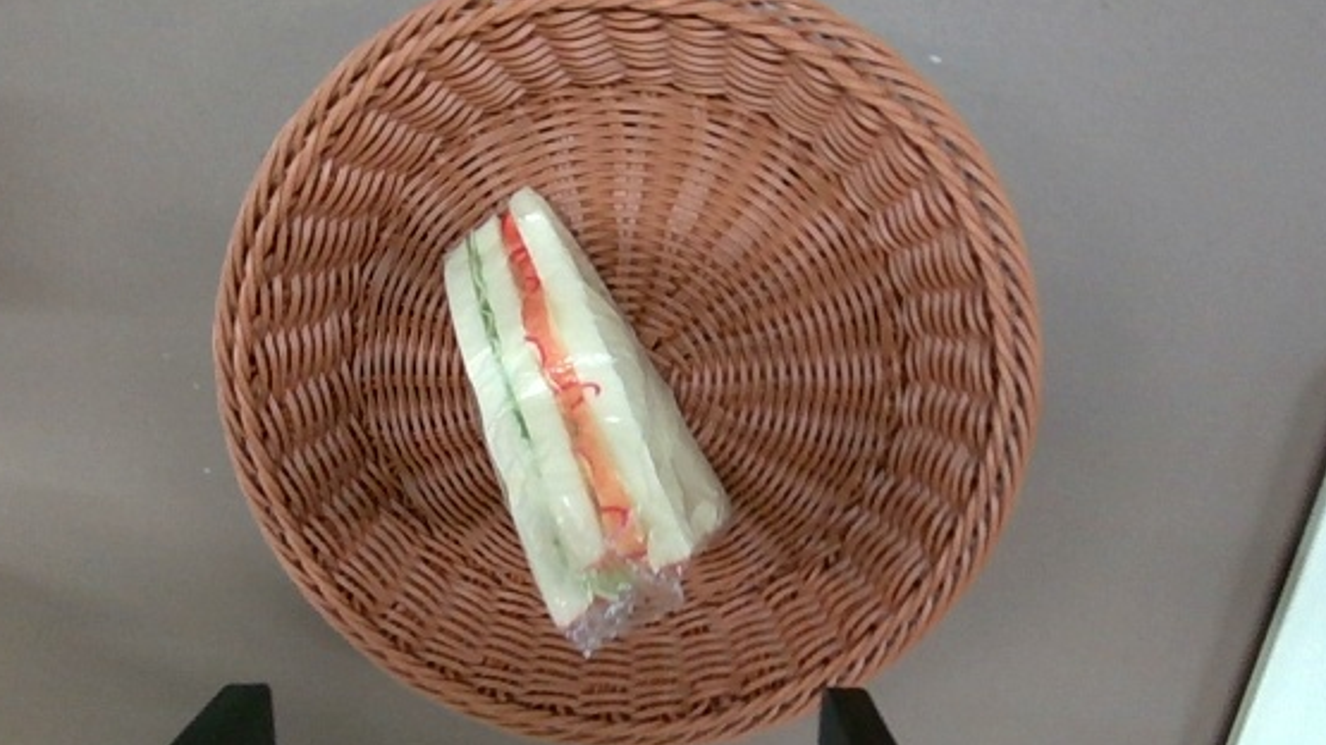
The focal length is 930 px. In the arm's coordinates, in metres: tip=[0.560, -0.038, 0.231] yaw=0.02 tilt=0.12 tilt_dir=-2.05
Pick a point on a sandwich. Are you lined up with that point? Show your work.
Sandwich: at (567, 416)
Where the gripper would land: (603, 471)
Offset right in the image: about -0.012 m
Offset up in the image: about 0.012 m
Image right, in the arm's axes = (cos(yaw), sin(yaw)) = (cos(0.02), sin(0.02)) = (1.000, 0.020)
Image up, in the arm's axes = (-sin(yaw), cos(yaw)) = (-0.020, 1.000)
Move = offset right * image right + offset up * image up = -0.012 * (1.000, 0.020) + 0.012 * (-0.020, 1.000) = (-0.012, 0.012) m
Target = tip + move = (0.560, -0.038) + (-0.012, 0.012) = (0.548, -0.026) m
Distance to move = sqrt((-0.012)^2 + 0.012^2) = 0.017 m
Lined up (within 0.02 m)? 0.017 < 0.02, so yes
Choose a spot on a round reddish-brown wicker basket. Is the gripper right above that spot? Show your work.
Round reddish-brown wicker basket: at (856, 177)
Where the gripper would land: (603, 471)
Offset right in the image: about 0.087 m
Offset up in the image: about 0.082 m
Image right, in the arm's axes = (cos(yaw), sin(yaw)) = (cos(0.02), sin(0.02)) = (1.000, 0.020)
Image up, in the arm's axes = (-sin(yaw), cos(yaw)) = (-0.020, 1.000)
Move = offset right * image right + offset up * image up = 0.087 * (1.000, 0.020) + 0.082 * (-0.020, 1.000) = (0.085, 0.084) m
Target = tip + move = (0.560, -0.038) + (0.085, 0.084) = (0.645, 0.046) m
Distance to move = sqrt(0.085^2 + 0.084^2) = 0.120 m
Lined up (within 0.02 m)? 0.120 >= 0.02, so no
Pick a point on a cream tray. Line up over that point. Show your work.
Cream tray: at (1322, 727)
Where the gripper would land: (603, 471)
Offset right in the image: about 0.313 m
Offset up in the image: about -0.160 m
Image right, in the arm's axes = (cos(yaw), sin(yaw)) = (cos(0.02), sin(0.02)) = (1.000, 0.020)
Image up, in the arm's axes = (-sin(yaw), cos(yaw)) = (-0.020, 1.000)
Move = offset right * image right + offset up * image up = 0.313 * (1.000, 0.020) + (-0.160) * (-0.020, 1.000) = (0.316, -0.154) m
Target = tip + move = (0.560, -0.038) + (0.316, -0.154) = (0.876, -0.192) m
Distance to move = sqrt(0.316^2 + (-0.154)^2) = 0.352 m
Already lined up (within 0.02 m)? 0.352 >= 0.02, so no
